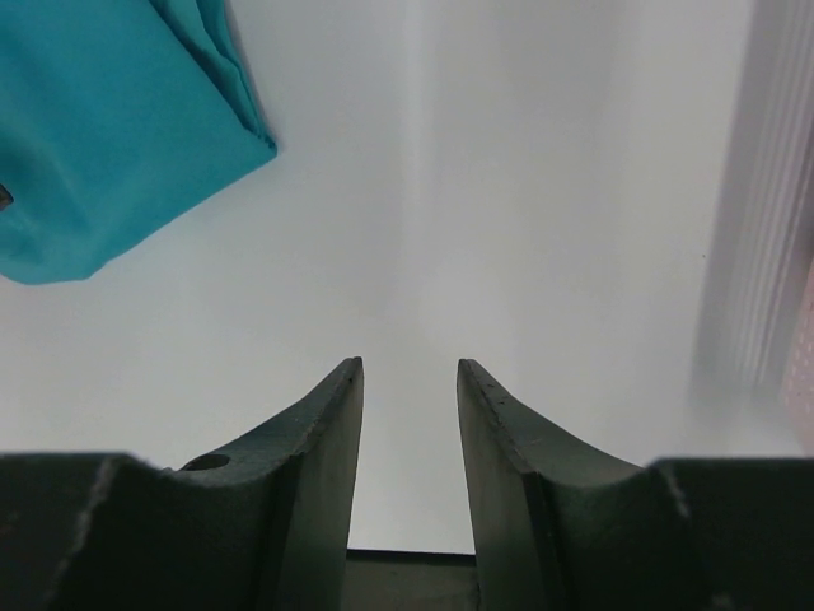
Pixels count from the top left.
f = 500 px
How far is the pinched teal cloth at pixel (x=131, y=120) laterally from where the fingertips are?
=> Left by 15.1 cm.
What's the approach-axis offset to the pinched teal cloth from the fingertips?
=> 16.7 cm.
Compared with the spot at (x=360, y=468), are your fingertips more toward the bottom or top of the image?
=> Top.
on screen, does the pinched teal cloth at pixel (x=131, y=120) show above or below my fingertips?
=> Above.
